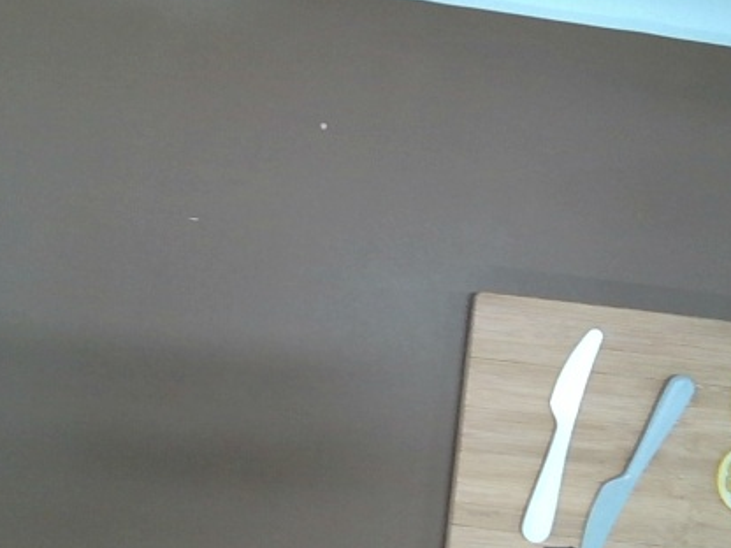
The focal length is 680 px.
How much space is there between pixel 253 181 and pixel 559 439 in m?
0.316

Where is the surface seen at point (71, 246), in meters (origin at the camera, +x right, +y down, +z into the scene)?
(-0.228, -0.021, 0.535)

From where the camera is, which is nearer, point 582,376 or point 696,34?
point 582,376

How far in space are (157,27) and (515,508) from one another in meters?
0.475

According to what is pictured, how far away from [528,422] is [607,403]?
0.066m

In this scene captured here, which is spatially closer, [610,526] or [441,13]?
[610,526]

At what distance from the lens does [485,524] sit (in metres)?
0.520

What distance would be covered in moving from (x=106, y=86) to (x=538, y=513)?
47.8 cm

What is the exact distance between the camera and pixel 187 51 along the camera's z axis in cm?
55.2

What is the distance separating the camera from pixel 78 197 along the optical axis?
539 millimetres

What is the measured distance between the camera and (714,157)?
1.842 feet

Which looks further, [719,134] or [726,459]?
[719,134]

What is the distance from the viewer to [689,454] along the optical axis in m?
0.528

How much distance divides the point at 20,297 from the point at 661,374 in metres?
0.508

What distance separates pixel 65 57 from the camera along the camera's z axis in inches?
21.58

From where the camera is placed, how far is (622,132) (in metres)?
0.560

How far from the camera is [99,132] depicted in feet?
1.784

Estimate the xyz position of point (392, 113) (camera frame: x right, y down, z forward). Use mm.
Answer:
(22, -129, 554)

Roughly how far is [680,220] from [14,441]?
0.559 meters

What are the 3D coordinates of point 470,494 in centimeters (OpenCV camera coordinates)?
(8.2, 17.3, 52.1)

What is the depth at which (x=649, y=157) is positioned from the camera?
1.835ft
